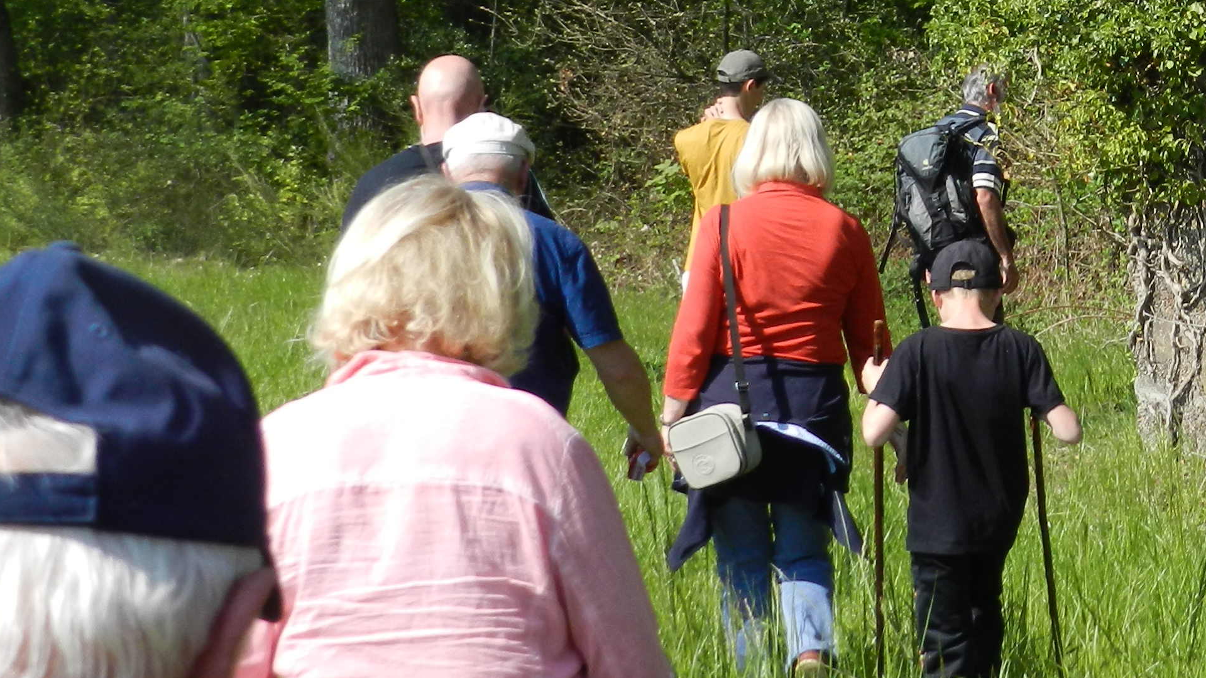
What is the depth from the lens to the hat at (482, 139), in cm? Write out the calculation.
Opposite edges: (441, 143), (530, 137)
Physical size across the view ≈ 19.9 cm
Size in the image = √((530 − 441)² + (143 − 137)²) = 89 px
Focal length ≈ 4350 px
Depth = focal length × physical size / size in the image = 4350 × 19.9 / 89 = 972.6 cm
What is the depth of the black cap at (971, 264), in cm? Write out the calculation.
Opposite edges: (928, 266), (1004, 266)
Physical size across the view ≈ 18.0 cm
Size in the image = 1004 − 928 = 76 px
Depth = focal length × physical size / size in the image = 4350 × 18.0 / 76 = 1030.3 cm
